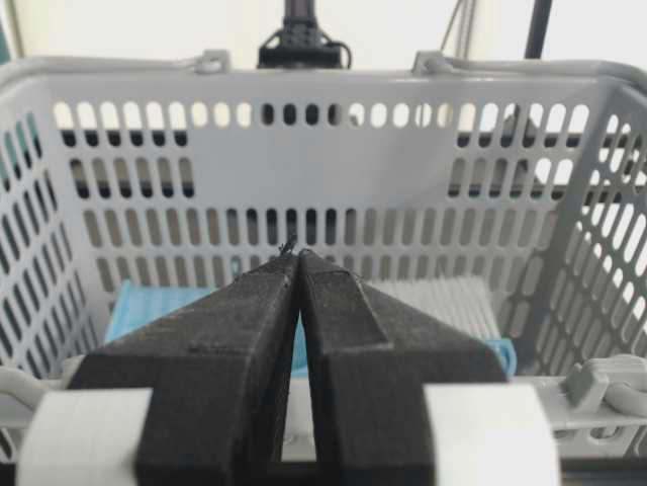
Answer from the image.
Operator: Let me know the depth of point <159, 34>.
Robot: 108.6 cm
Operator: For this image, determine the depth of point <398, 28>.
Robot: 107.7 cm
Operator: Camera-to-point <237, 157> range?
Robot: 44.3 cm
Operator: Point <378, 22> — depth?
Robot: 107.1 cm
Operator: Can you tell me whether point <190, 41> or point <469, 85> is closer to the camera?
Robot: point <469, 85>
Operator: So how far away from us is point <597, 30> in this picture?
Robot: 122.0 cm
Operator: Let me check the distance from point <469, 85> to point <237, 157>.
Robot: 16.2 cm
Operator: Give the 3D distance separating point <378, 22> and point <190, 41>.
Robot: 31.8 cm
